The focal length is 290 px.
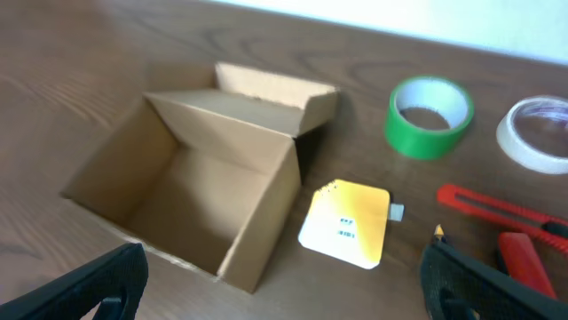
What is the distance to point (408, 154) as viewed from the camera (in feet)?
1.14

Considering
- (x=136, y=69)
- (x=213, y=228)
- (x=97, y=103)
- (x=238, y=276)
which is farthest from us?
(x=136, y=69)

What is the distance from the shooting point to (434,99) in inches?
14.05

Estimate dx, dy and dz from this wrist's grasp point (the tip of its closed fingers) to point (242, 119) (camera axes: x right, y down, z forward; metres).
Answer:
(-0.038, -0.074, 0.193)

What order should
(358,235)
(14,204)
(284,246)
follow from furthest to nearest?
(14,204) → (284,246) → (358,235)

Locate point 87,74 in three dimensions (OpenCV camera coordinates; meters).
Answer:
(-0.356, -0.155, 0.523)

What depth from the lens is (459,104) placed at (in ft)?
1.09

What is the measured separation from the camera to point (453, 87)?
32.9cm

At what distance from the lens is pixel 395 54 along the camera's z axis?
1.443 ft

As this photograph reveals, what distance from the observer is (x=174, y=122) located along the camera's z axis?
0.35 m

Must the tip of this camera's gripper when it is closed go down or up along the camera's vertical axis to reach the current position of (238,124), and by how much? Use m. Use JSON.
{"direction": "up", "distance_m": 0.069}

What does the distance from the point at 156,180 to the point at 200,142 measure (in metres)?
0.08

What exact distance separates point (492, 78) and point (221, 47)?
421 mm

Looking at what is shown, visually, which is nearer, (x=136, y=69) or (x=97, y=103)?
(x=97, y=103)

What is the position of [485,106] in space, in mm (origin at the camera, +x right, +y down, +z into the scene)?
(264, -68, 369)

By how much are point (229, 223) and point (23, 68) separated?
1.855ft

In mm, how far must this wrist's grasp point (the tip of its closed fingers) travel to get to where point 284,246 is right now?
227

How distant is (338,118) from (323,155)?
0.06 meters

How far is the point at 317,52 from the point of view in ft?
1.53

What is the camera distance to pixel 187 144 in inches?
15.67

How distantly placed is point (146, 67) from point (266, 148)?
1.126ft

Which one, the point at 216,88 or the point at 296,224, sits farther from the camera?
the point at 216,88

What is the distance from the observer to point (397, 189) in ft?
1.08

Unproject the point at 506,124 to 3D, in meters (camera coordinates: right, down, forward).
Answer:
(0.259, -0.040, 0.328)

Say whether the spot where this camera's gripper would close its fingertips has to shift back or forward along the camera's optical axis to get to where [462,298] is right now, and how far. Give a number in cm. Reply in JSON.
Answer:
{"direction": "back", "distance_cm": 2.0}

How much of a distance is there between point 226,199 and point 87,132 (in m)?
0.27

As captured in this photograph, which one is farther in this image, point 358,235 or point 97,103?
point 97,103
